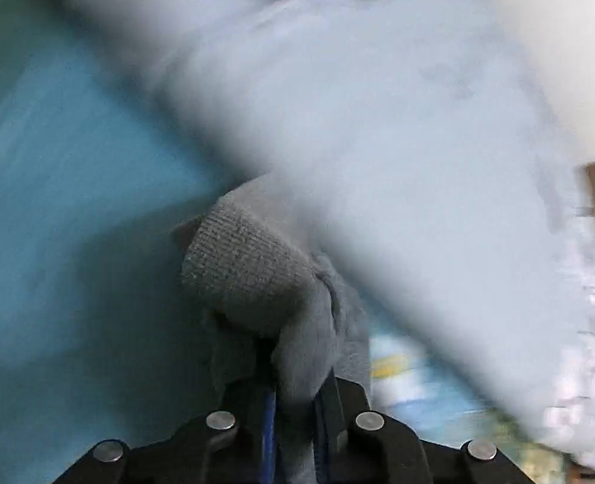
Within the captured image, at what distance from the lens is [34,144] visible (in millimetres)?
138

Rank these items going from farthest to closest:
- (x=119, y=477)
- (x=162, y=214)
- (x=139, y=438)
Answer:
(x=162, y=214), (x=139, y=438), (x=119, y=477)

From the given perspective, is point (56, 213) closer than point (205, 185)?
Yes

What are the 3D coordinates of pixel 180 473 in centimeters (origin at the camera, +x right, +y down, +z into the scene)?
(-2.3, 4.5, 5.9)

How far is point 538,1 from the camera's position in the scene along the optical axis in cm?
83.6

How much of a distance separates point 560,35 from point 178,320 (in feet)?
4.816

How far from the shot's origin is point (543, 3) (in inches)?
32.95

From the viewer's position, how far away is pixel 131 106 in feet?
0.556

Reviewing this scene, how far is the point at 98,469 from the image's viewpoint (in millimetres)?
57

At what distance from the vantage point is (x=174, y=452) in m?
0.065

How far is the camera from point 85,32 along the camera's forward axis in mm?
157

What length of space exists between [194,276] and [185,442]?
0.183 feet

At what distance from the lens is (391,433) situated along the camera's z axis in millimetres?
72

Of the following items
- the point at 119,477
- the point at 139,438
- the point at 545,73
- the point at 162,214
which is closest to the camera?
the point at 119,477

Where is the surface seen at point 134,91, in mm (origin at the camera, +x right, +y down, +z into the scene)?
(-87, -82, 172)

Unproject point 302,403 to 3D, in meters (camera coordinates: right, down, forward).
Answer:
(0.002, 0.045, 0.095)

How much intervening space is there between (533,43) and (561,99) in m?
0.270

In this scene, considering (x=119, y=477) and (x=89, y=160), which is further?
(x=89, y=160)

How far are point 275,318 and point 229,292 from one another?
0.016 m

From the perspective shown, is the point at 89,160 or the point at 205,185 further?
the point at 205,185

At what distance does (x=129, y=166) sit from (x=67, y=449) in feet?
0.446

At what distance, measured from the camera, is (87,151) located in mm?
153
